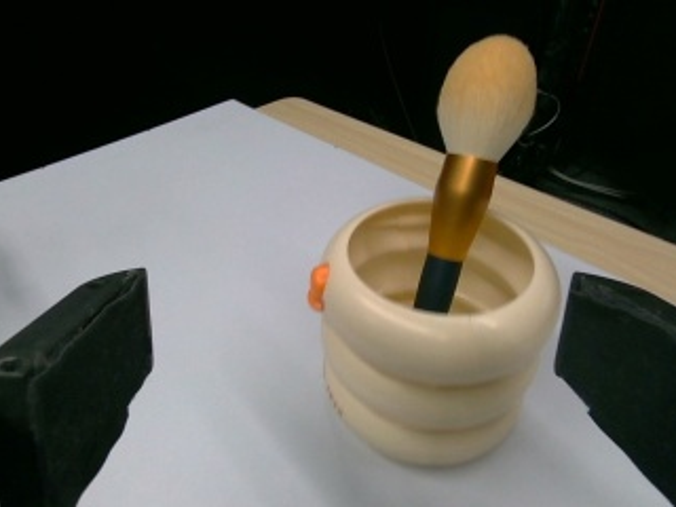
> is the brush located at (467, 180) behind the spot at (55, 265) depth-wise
No.
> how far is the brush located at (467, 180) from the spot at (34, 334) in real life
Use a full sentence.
Measured in 3D, the distance from the spot at (34, 334) to the brush located at (467, 180) is 17.3 cm.
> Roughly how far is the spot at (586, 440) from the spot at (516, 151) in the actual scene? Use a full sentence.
The spot at (516, 151) lies at a distance from the spot at (586, 440) of about 139.0 cm.
